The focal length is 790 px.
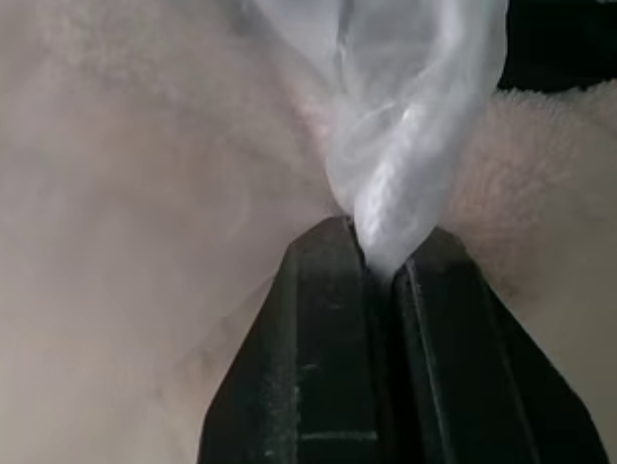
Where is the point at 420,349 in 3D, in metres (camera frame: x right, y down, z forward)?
(0.010, 0.010, 0.069)

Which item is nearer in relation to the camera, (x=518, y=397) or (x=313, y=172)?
(x=518, y=397)

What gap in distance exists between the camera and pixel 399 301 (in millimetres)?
75

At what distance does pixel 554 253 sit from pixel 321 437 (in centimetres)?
5.2

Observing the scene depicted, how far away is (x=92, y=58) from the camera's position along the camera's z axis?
10.8 cm

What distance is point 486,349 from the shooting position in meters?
0.068

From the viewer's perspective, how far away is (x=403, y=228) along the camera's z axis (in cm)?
8.0

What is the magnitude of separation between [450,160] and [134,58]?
0.159 feet

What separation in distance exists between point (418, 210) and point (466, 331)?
15 mm

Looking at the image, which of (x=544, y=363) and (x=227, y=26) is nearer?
(x=544, y=363)

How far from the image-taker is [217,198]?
0.362 ft

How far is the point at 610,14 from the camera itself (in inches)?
3.74

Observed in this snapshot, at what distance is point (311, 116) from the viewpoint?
101 millimetres

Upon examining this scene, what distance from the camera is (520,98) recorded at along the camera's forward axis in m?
0.096

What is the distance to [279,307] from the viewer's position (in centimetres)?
7.5

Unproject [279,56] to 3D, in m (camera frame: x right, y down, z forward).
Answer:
(-0.004, -0.023, 0.102)

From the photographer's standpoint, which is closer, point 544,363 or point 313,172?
point 544,363

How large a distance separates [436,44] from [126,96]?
1.80 inches

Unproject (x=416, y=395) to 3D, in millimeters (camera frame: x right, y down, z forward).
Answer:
(9, 13, 66)

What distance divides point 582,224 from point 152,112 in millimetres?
59
